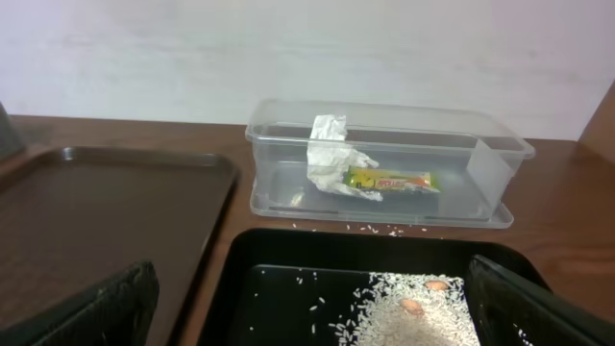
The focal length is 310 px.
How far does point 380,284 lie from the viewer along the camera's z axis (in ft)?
0.977

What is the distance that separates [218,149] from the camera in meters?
0.526

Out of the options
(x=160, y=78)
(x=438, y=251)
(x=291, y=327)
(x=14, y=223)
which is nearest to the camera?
(x=291, y=327)

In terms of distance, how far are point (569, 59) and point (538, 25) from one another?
92 millimetres

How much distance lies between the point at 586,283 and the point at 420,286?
17.7 cm

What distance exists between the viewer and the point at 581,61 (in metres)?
0.547

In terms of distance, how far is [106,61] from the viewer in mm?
567

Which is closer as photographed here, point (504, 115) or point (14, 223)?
point (14, 223)

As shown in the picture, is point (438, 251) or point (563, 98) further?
point (563, 98)

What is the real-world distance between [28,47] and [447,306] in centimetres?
76.8

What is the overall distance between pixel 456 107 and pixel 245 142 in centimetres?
40.5

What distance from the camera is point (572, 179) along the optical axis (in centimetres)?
49.6

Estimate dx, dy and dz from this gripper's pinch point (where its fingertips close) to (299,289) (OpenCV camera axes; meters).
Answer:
(-0.005, 0.075, 0.195)

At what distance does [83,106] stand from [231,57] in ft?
1.054

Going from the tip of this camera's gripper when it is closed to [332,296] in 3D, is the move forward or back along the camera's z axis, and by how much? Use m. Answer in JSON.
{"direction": "forward", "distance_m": 0.189}

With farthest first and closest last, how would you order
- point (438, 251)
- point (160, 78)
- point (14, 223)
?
point (160, 78)
point (14, 223)
point (438, 251)

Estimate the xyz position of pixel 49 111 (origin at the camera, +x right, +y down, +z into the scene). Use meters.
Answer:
(-0.513, -0.120, 0.620)

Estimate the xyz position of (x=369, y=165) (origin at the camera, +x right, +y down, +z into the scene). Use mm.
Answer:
(80, -7, 387)

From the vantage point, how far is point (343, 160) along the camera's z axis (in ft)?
1.239

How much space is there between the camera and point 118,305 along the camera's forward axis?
7.8cm

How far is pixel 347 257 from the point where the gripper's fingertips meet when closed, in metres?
0.222

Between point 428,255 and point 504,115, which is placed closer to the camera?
point 428,255

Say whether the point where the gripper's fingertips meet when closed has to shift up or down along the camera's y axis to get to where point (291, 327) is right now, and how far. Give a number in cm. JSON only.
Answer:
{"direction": "down", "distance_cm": 9.4}

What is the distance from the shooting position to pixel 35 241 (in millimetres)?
325

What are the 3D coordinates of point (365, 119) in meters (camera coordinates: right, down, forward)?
(0.087, -0.075, 0.449)

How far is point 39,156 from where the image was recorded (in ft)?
1.478

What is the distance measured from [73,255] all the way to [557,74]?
77.9 cm
